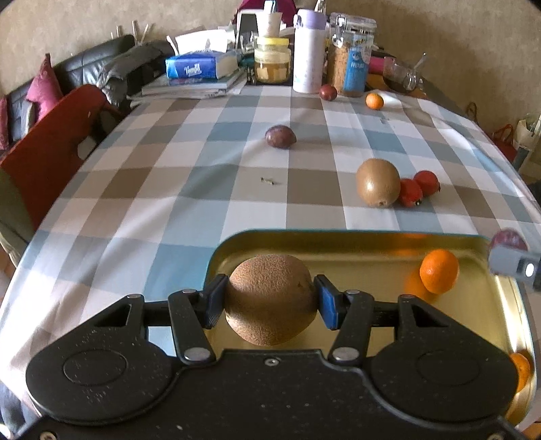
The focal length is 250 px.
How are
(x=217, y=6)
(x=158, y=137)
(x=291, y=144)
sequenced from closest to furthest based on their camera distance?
(x=291, y=144)
(x=158, y=137)
(x=217, y=6)

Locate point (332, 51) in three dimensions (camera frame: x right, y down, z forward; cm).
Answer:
(12.6, -35.7, 43.5)

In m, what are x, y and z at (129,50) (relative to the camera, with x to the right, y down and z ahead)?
(-0.536, -0.632, 0.668)

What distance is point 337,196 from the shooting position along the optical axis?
28.7 cm

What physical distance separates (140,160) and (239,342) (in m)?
0.302

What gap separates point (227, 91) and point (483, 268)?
0.565 m

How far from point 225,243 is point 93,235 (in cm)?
18.1

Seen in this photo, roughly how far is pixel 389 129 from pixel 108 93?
77.5cm

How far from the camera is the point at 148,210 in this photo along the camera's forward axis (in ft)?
0.889

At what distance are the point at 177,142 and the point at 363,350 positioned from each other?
0.389m

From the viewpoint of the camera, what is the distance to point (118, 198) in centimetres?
28.5

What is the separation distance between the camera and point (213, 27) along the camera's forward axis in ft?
4.013

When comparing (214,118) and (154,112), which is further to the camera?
(154,112)

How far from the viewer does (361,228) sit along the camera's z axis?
256 mm

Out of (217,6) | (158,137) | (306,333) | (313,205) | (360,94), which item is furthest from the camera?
(217,6)

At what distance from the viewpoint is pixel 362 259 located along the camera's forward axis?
22.4cm

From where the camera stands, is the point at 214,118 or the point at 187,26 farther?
the point at 187,26

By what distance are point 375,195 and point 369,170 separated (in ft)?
0.094

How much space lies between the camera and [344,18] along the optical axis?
36.4 cm

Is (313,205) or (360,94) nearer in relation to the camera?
(313,205)

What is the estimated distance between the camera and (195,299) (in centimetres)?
10.1

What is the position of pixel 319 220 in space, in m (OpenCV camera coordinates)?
(0.049, 0.000, 0.263)

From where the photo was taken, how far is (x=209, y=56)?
19.18 inches
